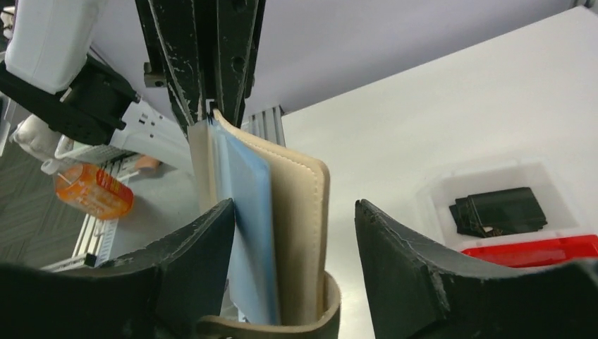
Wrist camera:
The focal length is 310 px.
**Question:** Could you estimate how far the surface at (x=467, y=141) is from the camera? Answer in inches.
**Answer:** 22.2in

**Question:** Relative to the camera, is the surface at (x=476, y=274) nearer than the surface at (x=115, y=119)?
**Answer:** yes

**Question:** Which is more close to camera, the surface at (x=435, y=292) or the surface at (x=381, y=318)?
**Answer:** the surface at (x=435, y=292)

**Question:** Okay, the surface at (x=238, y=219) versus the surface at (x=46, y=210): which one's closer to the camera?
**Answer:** the surface at (x=238, y=219)

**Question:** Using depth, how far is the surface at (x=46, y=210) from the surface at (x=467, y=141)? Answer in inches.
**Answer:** 113.3in

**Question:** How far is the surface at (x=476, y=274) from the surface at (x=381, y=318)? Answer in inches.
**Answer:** 2.2in

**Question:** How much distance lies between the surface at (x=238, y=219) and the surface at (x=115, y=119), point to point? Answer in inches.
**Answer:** 13.4in

